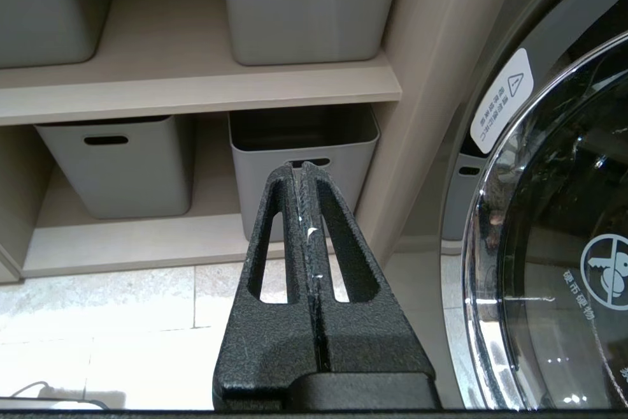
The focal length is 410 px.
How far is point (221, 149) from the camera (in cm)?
106.7
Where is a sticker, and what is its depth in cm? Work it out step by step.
Location: (513, 86)
Endpoints: (474, 140), (529, 63)
Apparent size = √((529 - 474)² + (140 - 63)²) = 95 px
True size ≈ 8.1 cm
Depth = focal length · true size / apparent size = 410 · 8.1 / 95 = 35.0 cm
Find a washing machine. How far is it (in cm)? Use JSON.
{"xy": [555, 217], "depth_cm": 37.0}
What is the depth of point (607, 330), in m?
0.34
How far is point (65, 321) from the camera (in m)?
0.82
